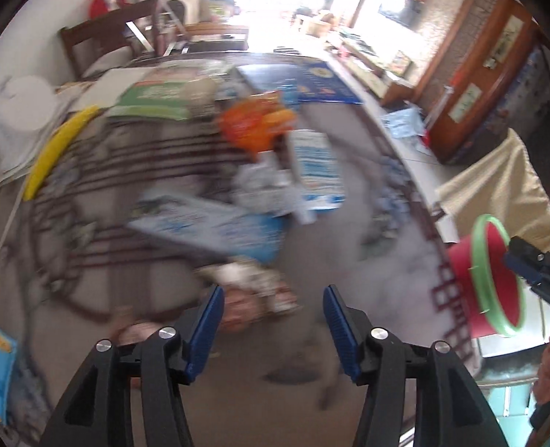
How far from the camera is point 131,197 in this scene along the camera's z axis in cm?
24.1

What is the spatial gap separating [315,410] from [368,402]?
181 mm

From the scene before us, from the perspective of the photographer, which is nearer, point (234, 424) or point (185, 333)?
point (185, 333)

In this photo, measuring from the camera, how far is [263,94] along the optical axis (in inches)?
11.34

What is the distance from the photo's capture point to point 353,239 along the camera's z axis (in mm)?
271

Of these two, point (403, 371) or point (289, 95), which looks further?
point (289, 95)

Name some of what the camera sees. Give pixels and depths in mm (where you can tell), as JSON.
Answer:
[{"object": "blue-white carton", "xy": [317, 170], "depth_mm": 261}, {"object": "yellow strip", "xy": [57, 148]}, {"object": "crumpled wrapper", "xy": [255, 284], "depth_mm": 172}, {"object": "orange bag", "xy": [252, 126], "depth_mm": 290}]

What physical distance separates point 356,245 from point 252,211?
13.9 centimetres

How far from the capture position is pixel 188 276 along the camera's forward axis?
21.3 cm

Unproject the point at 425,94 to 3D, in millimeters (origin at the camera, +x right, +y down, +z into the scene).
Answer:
(1631, -1423, 1751)

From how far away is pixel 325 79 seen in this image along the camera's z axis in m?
0.474

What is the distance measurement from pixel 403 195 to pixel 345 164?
113 mm

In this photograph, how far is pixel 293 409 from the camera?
16.5 cm

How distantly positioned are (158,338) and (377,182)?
35.3 cm

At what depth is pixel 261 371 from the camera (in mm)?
181

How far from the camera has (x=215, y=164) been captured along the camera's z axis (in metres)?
0.287

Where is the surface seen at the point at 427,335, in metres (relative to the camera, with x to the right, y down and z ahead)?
(0.204, 0.146, 0.222)

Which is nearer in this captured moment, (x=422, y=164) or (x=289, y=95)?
(x=289, y=95)
